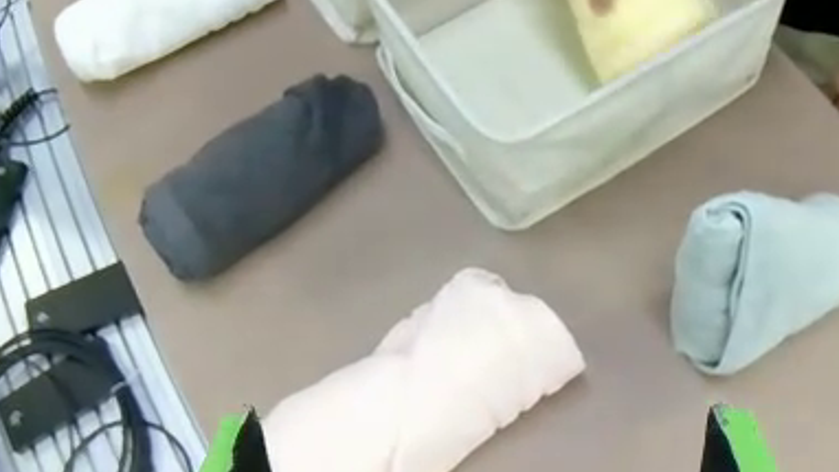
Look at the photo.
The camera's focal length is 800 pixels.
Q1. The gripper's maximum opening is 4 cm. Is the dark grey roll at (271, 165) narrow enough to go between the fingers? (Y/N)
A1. N

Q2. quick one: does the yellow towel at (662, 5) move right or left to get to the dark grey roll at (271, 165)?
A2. left

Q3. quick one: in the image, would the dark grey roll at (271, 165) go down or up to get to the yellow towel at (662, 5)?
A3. up

